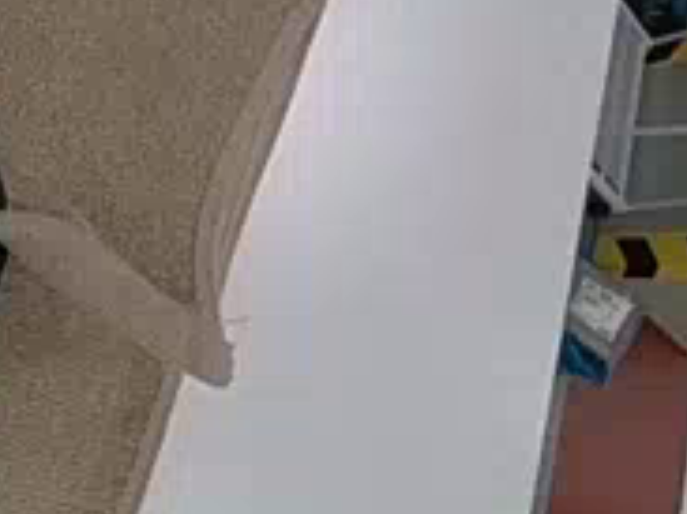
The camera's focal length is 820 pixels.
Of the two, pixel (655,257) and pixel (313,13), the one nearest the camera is pixel (313,13).
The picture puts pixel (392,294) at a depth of 0.38 metres.
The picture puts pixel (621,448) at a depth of 2.43 metres.
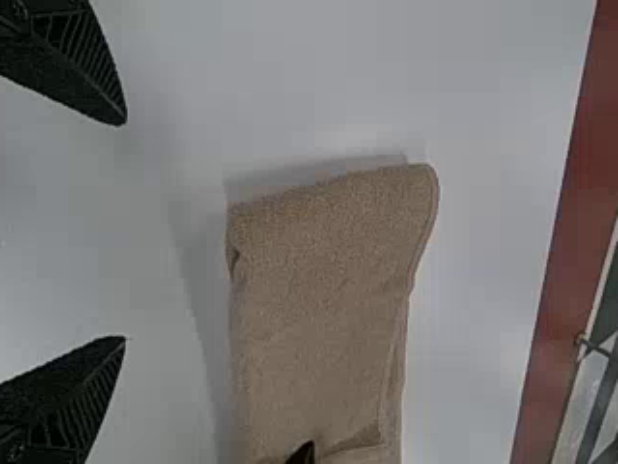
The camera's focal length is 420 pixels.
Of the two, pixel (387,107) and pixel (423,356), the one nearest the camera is pixel (387,107).
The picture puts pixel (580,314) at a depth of 2.99 metres.
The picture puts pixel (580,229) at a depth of 2.52 metres.
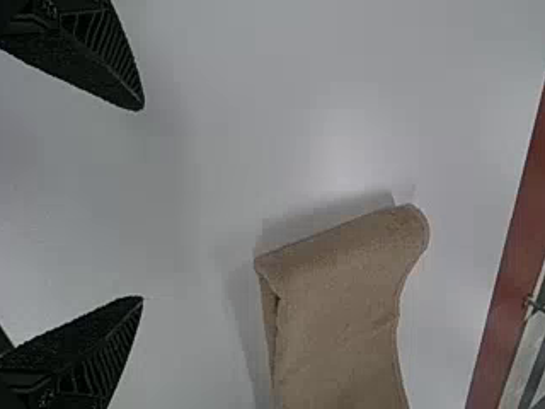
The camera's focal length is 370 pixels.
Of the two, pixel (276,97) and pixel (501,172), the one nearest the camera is pixel (276,97).
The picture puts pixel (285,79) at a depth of 0.27 metres.
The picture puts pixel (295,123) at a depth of 0.29 metres.
